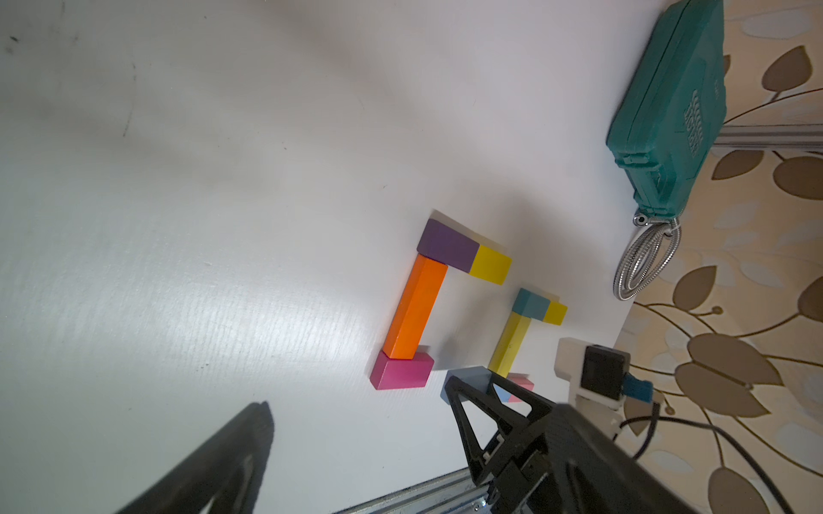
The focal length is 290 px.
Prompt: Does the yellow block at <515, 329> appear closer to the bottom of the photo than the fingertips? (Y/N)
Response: N

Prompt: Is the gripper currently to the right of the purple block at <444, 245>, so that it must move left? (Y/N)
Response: N

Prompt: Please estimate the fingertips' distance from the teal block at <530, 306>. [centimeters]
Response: 30.8 cm

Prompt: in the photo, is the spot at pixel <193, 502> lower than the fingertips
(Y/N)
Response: Y

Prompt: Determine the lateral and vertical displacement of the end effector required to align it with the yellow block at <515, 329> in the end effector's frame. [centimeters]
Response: right by 13.3 cm and down by 15.3 cm

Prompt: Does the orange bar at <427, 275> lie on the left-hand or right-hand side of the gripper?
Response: right

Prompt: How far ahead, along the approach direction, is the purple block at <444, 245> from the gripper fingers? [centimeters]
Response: 16.4 cm

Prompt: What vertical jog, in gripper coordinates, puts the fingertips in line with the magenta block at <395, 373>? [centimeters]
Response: down by 11.7 cm

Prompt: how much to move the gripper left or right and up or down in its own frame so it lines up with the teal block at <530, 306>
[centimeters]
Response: right by 15.1 cm and down by 12.9 cm

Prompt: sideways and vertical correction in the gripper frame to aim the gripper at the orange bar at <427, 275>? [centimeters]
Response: right by 1.4 cm and down by 3.9 cm

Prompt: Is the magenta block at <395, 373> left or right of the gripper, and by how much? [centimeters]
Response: left by 1.3 cm

